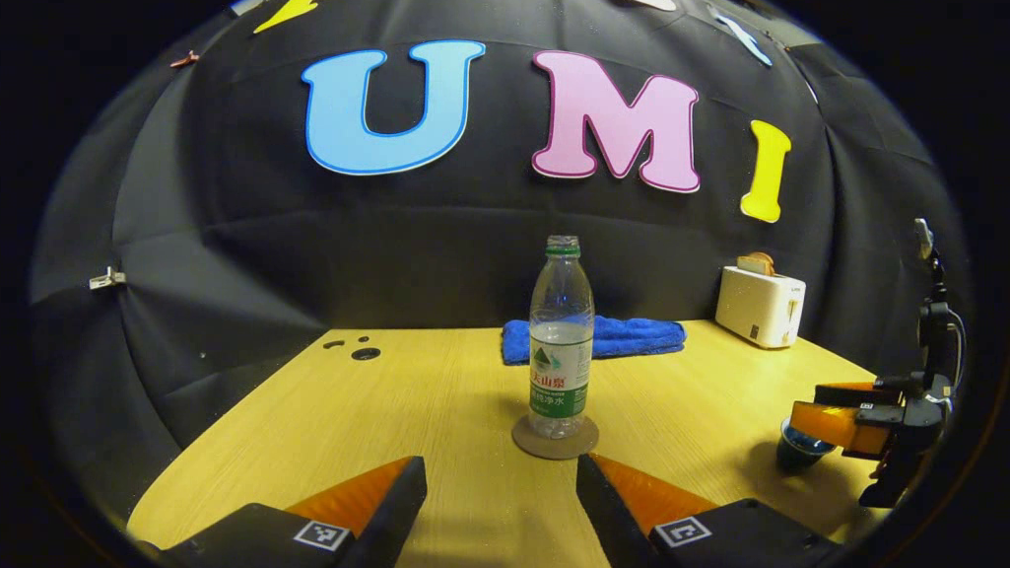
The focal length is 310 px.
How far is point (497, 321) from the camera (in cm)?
62.4
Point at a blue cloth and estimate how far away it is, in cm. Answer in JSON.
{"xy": [636, 336], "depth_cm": 53.0}
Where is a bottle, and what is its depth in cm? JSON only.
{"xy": [562, 309], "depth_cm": 26.8}
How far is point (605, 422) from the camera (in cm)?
33.3
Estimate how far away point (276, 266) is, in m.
0.51
